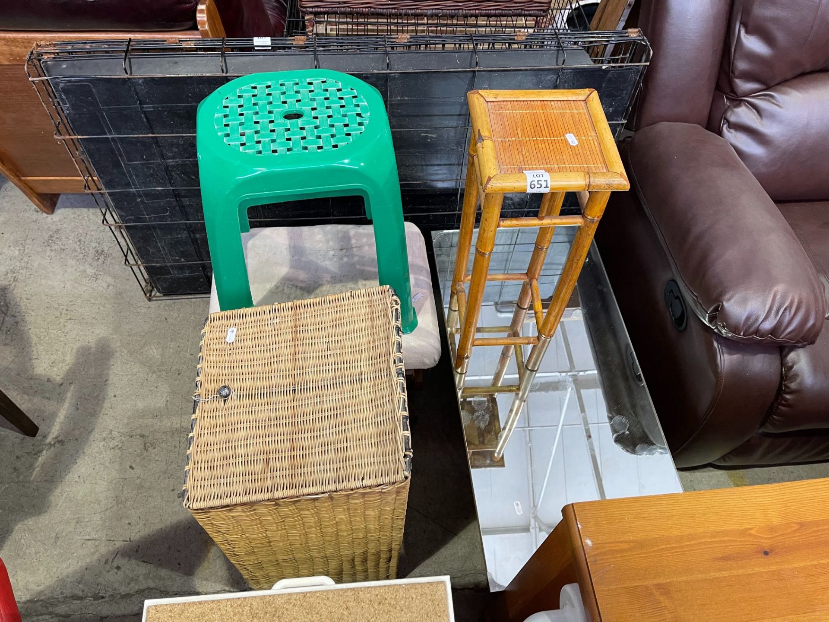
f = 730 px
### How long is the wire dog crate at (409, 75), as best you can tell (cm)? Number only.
121

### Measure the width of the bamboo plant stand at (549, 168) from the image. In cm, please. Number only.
22

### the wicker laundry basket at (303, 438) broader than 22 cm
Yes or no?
yes

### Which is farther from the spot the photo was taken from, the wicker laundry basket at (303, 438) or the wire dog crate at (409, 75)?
wire dog crate

